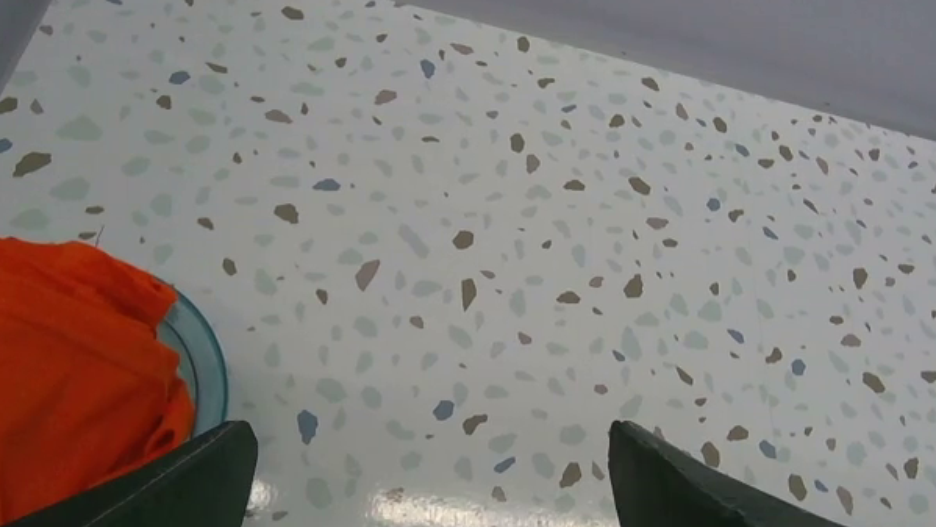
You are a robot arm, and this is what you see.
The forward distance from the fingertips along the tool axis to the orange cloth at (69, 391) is 0.072 metres.
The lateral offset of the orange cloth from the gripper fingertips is 0.157 metres left.
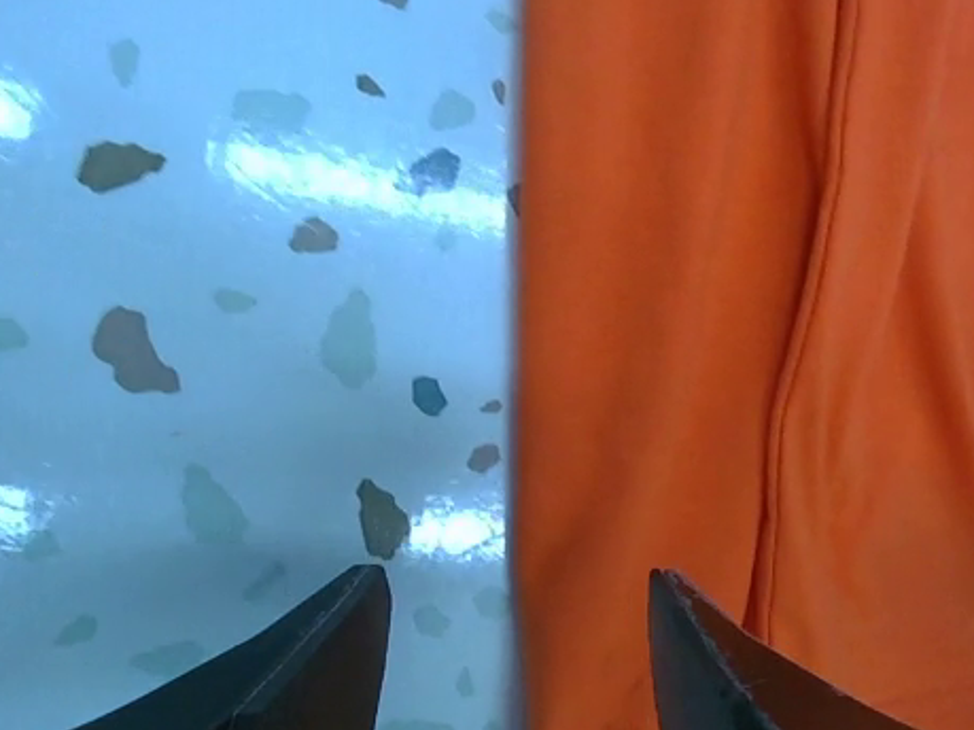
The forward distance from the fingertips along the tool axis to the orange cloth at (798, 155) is 0.120 metres.
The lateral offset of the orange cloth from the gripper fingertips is 0.071 metres right.
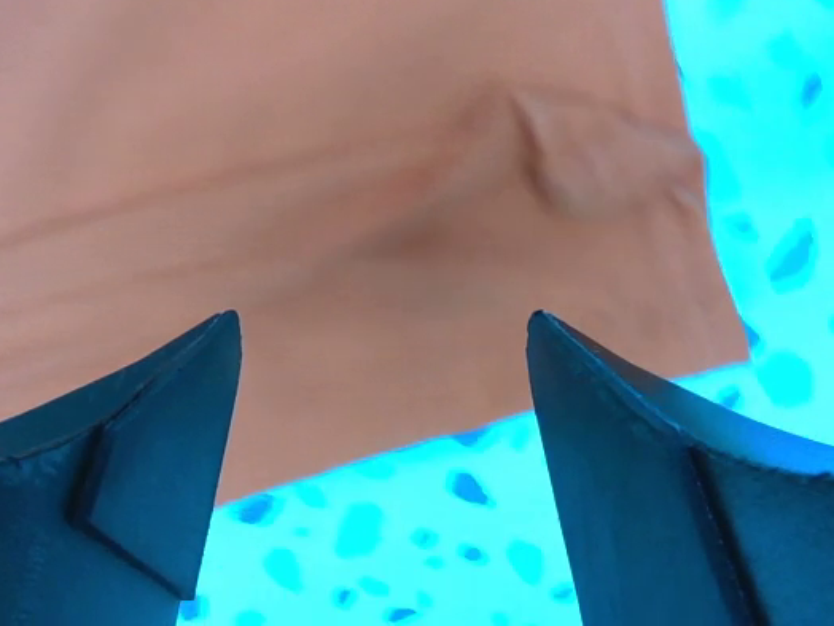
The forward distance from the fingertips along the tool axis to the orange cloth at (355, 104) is 0.079 metres.
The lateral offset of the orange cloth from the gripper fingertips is 0.009 metres left.
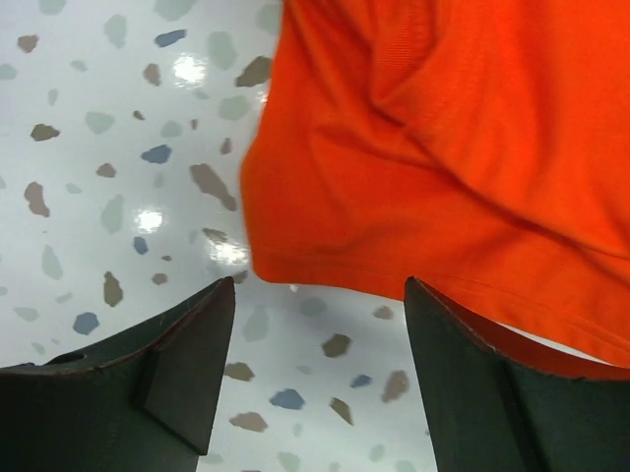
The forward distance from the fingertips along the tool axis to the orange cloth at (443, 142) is 0.062 metres.
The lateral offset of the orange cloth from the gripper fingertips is 0.055 metres right.
